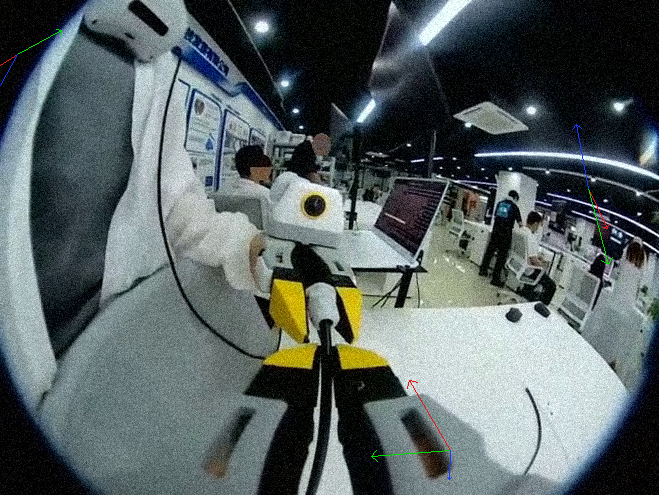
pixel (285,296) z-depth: 144 millimeters
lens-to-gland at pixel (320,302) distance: 140 millimeters
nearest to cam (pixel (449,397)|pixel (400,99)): pixel (449,397)
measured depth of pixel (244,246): 276 millimeters
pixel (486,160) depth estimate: 4279 millimeters
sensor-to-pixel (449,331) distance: 510 millimeters
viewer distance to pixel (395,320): 559 millimeters
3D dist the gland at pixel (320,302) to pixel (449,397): 385 millimeters
